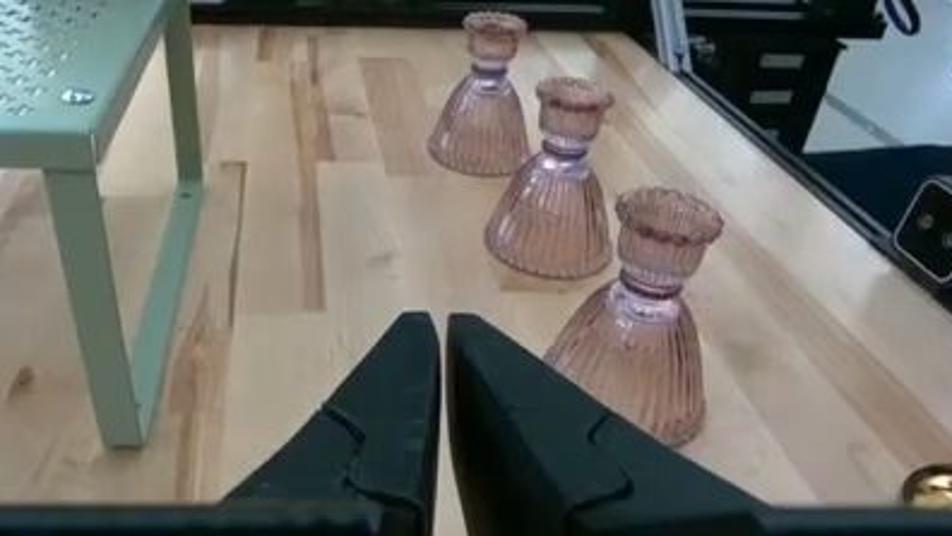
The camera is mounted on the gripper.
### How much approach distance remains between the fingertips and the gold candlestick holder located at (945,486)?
About 13.4 centimeters.

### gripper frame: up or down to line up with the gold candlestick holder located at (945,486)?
Down.

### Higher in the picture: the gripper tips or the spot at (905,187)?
The spot at (905,187).

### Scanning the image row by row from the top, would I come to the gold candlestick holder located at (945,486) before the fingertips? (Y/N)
N.

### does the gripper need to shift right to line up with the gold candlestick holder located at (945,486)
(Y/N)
Y.

